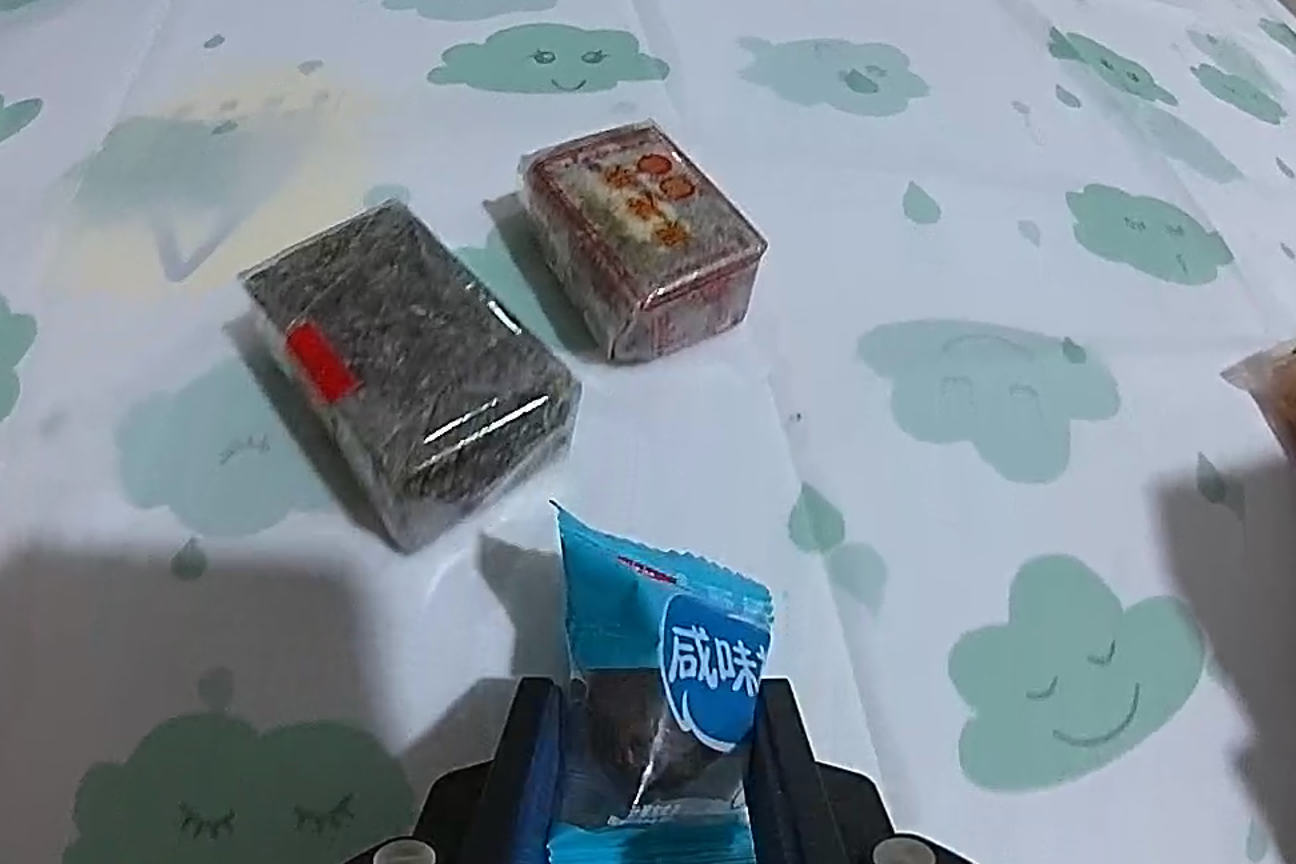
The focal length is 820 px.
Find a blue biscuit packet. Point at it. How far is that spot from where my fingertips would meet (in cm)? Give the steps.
Where the fingertips would meet: pixel (655, 708), depth ≈ 13.1 cm
Blue biscuit packet: pixel (671, 638), depth ≈ 10.6 cm
Forward = object depth - fingertip depth = 10.6 - 13.1 = -2.5 cm
Right of the fingertips ≈ 0.2 cm
Down from the fingertips ≈ -1.6 cm
Straight-line distance = sqrt(forward^2 + right^2 + down^2) = sqrt((-2.5)^2 + 0.2^2 + (-1.6)^2) = 3.0 cm
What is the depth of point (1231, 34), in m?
0.343
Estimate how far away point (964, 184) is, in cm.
21.1
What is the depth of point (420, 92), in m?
0.203
